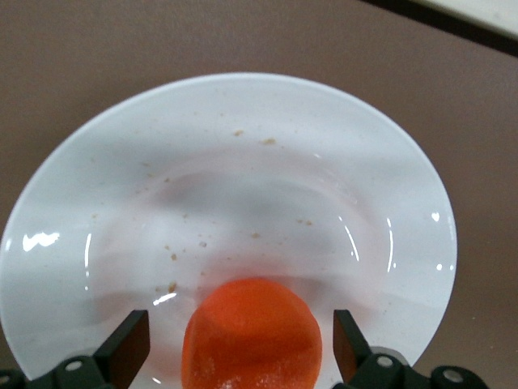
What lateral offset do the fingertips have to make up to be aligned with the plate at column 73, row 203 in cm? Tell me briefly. Something like 7.4cm to the left.
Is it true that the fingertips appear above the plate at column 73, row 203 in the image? No.
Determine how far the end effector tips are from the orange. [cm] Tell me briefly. approx 2.4cm
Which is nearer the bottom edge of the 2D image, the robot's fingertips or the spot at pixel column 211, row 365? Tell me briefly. The spot at pixel column 211, row 365 is nearer the bottom of the 2D image than the robot's fingertips.
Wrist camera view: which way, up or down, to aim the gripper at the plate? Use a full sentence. It has to go up to point at the plate.
